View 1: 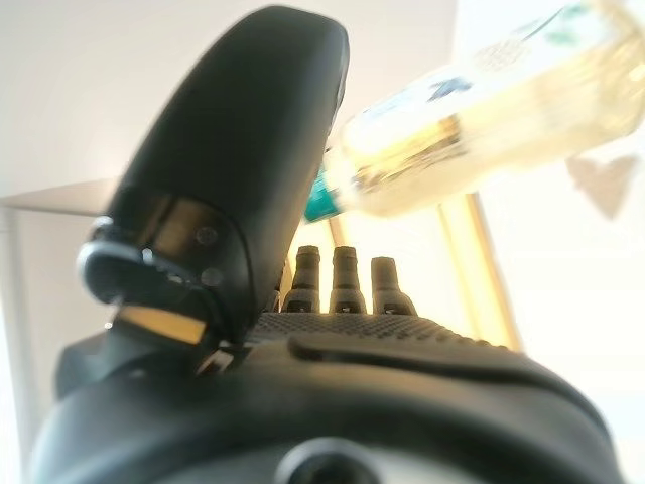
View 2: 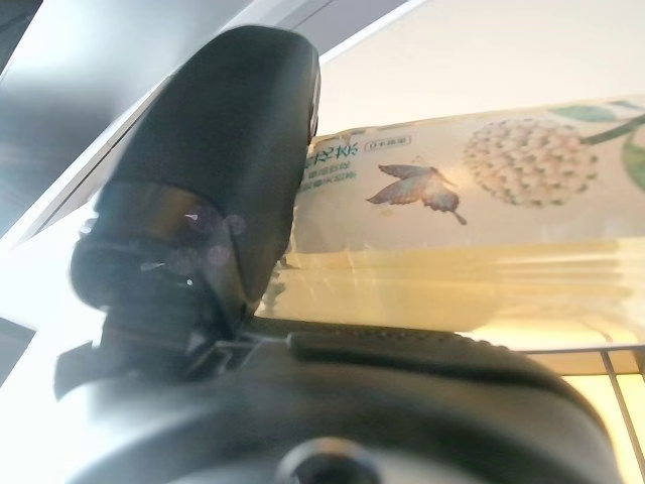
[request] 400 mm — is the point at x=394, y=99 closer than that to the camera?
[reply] Yes
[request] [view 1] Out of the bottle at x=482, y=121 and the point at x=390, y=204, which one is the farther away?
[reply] The point at x=390, y=204
